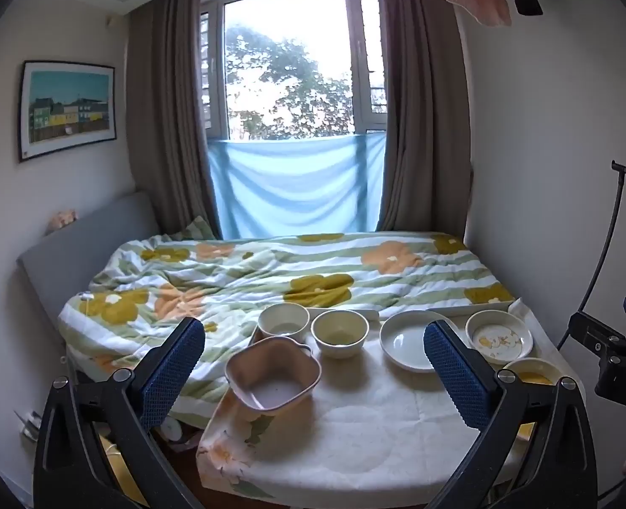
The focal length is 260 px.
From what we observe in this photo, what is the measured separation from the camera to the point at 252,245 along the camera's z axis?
137.6cm

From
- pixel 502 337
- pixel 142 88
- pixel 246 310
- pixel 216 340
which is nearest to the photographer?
pixel 502 337

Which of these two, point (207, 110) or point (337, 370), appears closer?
point (337, 370)

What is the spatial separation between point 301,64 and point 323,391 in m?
1.782

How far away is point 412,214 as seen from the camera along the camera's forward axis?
5.042ft

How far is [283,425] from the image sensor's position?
0.364 meters

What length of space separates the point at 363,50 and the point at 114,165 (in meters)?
1.779

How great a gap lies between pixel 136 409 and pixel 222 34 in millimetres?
2048

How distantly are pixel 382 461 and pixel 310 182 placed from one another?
62.71 inches

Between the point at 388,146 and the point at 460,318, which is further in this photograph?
the point at 388,146

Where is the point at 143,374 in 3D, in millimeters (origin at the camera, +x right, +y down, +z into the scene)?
(-60, 43, 70)

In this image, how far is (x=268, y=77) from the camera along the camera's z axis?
4.666 ft

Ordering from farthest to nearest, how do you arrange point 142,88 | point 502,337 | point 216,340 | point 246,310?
1. point 142,88
2. point 246,310
3. point 216,340
4. point 502,337

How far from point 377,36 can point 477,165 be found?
3.574 ft

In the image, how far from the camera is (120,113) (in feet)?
3.844

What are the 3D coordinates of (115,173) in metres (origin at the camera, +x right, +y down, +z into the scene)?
(-1.254, -0.502, 1.232)

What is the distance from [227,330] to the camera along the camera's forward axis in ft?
2.824

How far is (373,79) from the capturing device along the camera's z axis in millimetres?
1399

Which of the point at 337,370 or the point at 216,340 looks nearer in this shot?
the point at 337,370

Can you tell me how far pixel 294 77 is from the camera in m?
1.425

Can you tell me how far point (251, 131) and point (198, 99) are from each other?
434 mm

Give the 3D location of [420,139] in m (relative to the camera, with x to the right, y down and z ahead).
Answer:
(0.636, -0.681, 1.345)

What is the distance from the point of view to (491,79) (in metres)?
0.886
